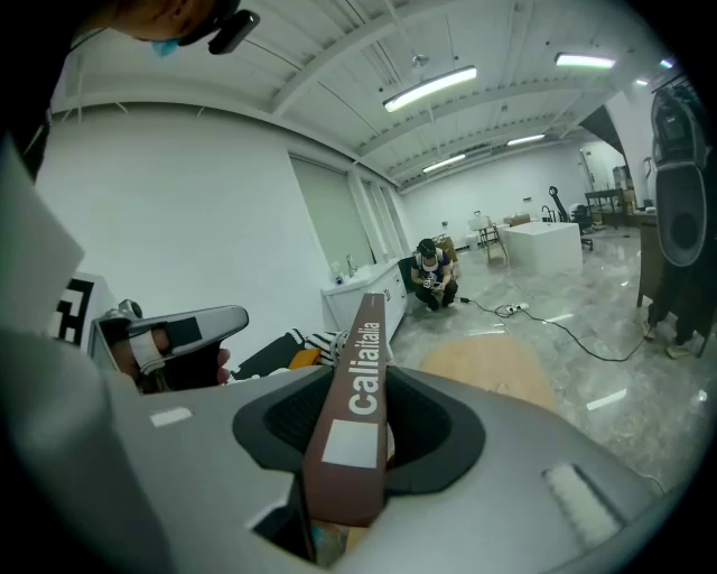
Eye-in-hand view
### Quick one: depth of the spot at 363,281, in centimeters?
Approximately 133.2cm.

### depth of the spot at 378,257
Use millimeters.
Depth: 3191mm.

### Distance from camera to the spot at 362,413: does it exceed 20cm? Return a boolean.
false

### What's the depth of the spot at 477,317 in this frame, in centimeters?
The spot at 477,317 sits about 153.6cm away.

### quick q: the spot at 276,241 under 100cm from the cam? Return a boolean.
false

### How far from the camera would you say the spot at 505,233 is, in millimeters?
Estimated at 2621mm.

